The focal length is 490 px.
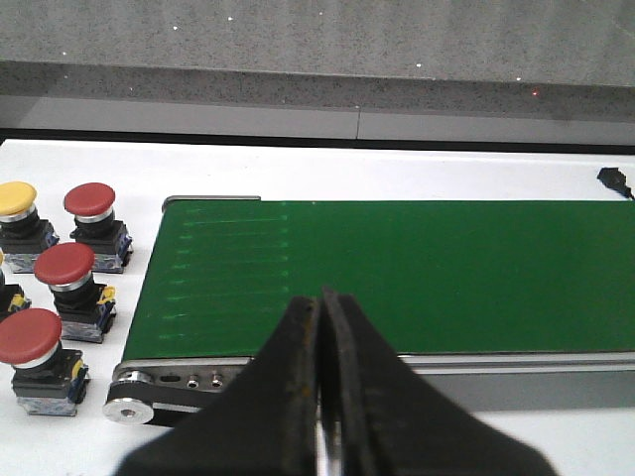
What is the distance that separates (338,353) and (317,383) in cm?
1.2

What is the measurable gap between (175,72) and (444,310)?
0.384 m

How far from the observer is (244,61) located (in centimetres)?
54.6

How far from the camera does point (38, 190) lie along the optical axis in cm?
51.1

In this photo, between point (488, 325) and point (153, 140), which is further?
point (153, 140)

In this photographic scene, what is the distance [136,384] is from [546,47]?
0.599m

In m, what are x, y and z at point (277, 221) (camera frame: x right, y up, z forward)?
(-0.033, -0.005, 0.389)

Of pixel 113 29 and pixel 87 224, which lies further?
pixel 113 29

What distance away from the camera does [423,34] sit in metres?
0.635

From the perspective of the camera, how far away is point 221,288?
1.103ft

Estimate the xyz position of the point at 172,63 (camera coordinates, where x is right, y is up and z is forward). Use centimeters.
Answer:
(-15.9, 16.6, 53.3)

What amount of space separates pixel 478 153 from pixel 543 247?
24.7 cm

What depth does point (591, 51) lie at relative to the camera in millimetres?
613

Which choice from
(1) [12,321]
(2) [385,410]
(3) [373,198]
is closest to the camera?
(2) [385,410]

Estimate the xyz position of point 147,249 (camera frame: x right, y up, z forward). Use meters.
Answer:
(-0.160, -0.031, 0.456)

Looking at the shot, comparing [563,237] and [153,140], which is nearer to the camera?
[563,237]

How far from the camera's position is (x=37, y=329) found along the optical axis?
297mm

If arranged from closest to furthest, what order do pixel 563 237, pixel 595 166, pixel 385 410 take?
pixel 385 410 → pixel 563 237 → pixel 595 166

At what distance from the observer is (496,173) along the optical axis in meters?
0.572

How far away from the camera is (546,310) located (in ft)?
1.092

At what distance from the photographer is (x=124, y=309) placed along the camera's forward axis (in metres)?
0.404

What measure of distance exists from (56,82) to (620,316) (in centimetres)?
57.7

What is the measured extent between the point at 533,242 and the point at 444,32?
1.216ft
